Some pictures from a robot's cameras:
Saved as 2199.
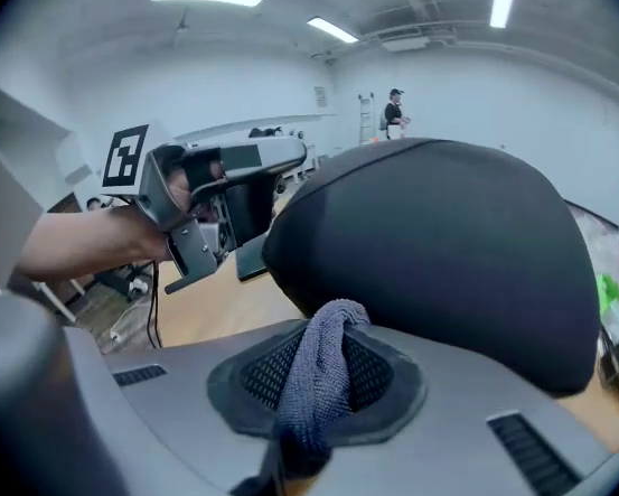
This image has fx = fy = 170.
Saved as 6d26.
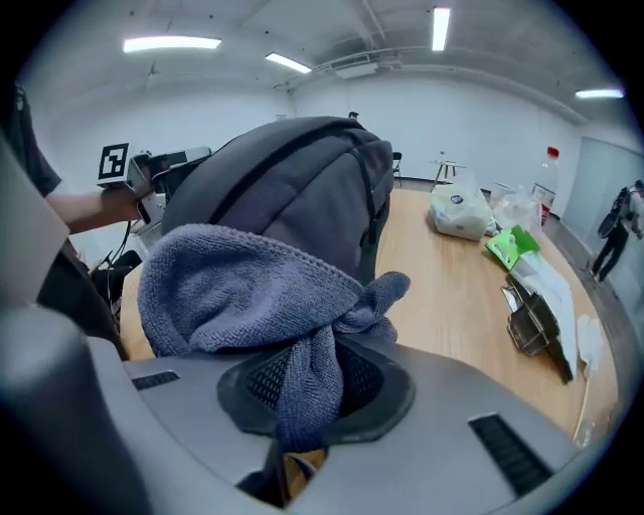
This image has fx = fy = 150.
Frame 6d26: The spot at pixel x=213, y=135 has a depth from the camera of 2.3 m.
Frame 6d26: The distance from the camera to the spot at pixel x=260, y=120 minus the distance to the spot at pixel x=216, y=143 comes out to 0.6 m.
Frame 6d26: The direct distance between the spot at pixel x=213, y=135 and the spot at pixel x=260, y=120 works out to 1.4 m.
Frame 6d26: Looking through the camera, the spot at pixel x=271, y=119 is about 3.2 m away.
